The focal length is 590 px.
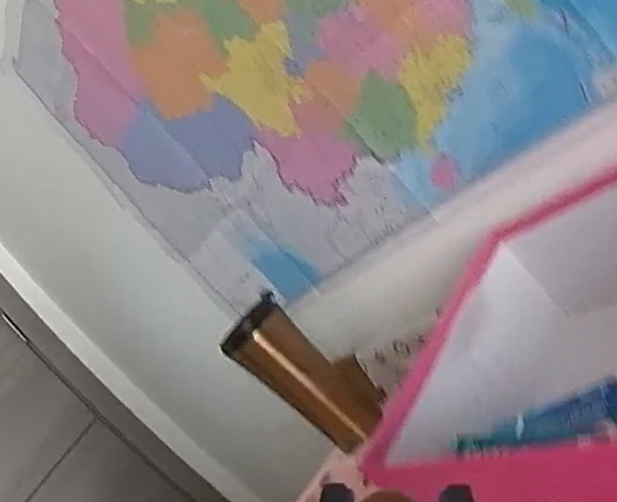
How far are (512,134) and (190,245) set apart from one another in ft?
1.80

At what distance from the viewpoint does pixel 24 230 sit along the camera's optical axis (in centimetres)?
134.0

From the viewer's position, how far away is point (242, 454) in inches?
54.65

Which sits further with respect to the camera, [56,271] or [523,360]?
[56,271]

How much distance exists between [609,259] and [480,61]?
0.18 meters

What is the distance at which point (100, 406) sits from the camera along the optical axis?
1.48m

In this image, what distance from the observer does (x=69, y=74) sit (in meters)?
0.79

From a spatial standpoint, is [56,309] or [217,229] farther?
[56,309]

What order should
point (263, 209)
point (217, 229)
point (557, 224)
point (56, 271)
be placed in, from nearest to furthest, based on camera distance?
point (557, 224)
point (263, 209)
point (217, 229)
point (56, 271)

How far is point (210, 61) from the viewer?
0.61m

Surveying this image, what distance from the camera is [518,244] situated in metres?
0.46

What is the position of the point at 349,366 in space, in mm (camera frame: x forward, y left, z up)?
(728, -52, -145)

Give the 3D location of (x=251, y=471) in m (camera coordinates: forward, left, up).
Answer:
(1.431, 0.156, -0.557)

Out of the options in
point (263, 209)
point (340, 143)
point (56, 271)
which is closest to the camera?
point (340, 143)

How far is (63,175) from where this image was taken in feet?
3.31

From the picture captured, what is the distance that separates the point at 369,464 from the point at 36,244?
1231 millimetres

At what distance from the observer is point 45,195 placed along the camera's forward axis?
1123 millimetres

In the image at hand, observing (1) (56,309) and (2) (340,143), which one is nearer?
(2) (340,143)

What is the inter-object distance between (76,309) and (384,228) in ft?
3.61

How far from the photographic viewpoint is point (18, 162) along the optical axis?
1.10m

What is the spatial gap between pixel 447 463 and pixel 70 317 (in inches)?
57.57

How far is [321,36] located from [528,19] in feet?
0.63

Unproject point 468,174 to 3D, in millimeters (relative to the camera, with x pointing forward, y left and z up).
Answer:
(500, -138, 69)
